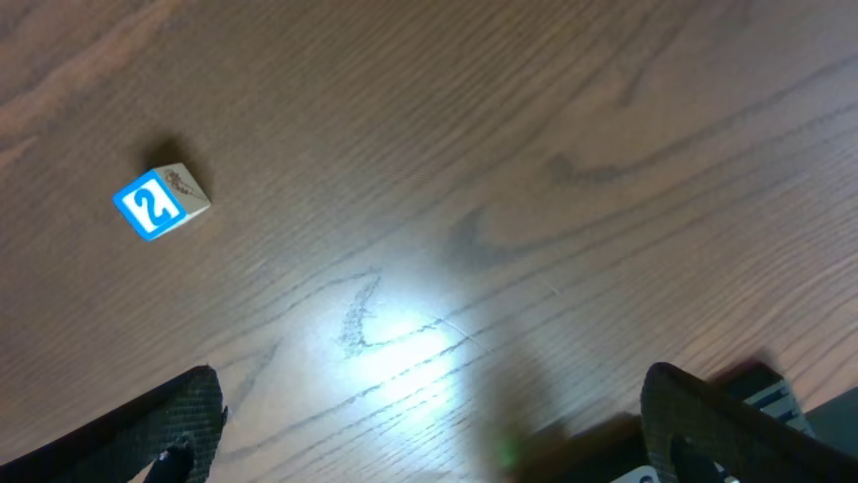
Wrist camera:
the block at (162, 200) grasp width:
4.0 cm
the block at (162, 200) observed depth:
22.9 cm
